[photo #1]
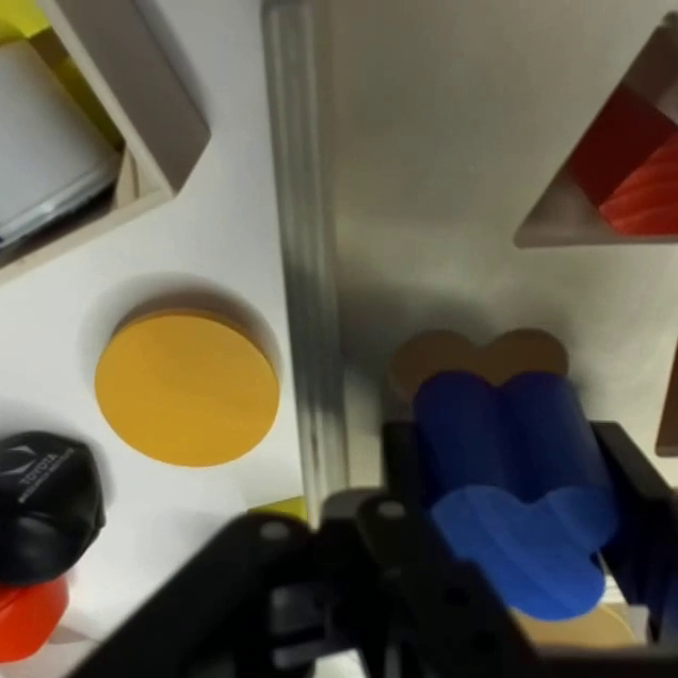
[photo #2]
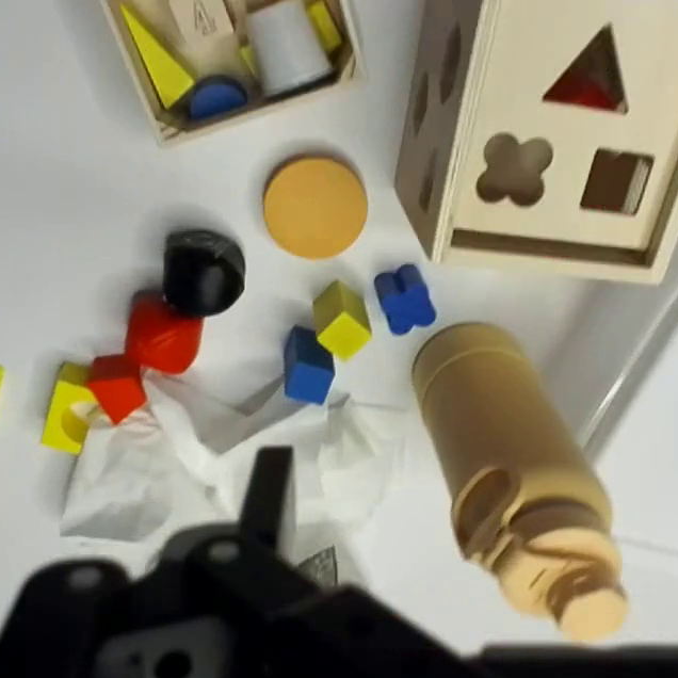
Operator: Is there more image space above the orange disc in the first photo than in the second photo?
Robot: yes
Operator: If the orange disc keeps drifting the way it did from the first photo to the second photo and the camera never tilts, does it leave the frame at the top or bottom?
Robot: top
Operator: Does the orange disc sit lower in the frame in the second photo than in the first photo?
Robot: no
